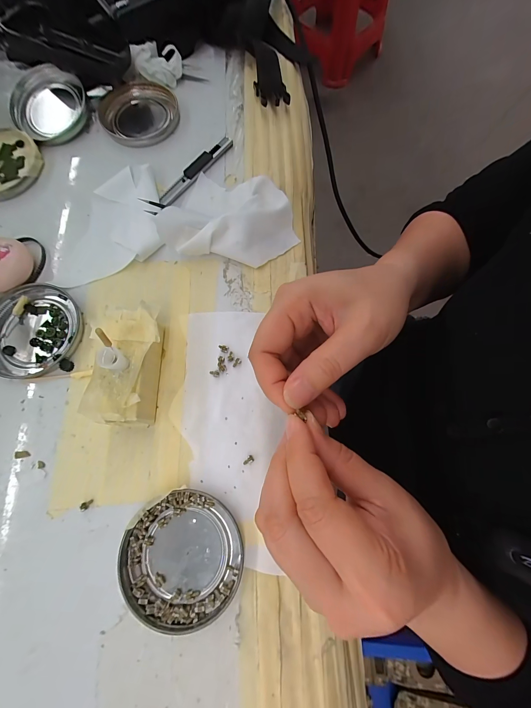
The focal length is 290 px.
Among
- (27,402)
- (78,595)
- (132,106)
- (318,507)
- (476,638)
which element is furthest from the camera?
(132,106)

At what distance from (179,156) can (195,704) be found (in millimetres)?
429

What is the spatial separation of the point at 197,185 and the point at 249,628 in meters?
0.351

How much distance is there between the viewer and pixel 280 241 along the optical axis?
0.252 meters

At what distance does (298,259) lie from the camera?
25.3 centimetres

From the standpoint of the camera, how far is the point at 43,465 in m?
0.211

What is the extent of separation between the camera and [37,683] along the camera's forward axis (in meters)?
0.180

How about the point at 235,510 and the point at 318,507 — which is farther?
the point at 235,510

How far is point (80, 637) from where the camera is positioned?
185 millimetres

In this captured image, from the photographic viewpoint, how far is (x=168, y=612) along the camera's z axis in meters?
0.183

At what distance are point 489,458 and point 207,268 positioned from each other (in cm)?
24.5

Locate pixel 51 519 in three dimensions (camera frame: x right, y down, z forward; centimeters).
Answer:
(-15.0, 11.6, 20.1)

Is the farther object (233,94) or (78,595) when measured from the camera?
(233,94)

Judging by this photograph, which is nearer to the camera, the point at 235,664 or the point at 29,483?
the point at 235,664

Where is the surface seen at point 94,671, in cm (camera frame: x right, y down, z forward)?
(-10.7, 19.9, 18.0)

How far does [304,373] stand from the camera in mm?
152

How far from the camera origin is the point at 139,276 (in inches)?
9.87

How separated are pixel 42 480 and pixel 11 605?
0.255ft

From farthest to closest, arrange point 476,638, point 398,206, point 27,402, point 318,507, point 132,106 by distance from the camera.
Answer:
point 398,206
point 132,106
point 27,402
point 476,638
point 318,507

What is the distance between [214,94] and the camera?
309 millimetres

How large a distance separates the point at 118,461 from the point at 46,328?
0.127 meters

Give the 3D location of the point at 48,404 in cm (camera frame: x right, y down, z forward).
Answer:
(-17.0, 3.9, 22.4)

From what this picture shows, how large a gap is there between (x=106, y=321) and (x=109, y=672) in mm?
224
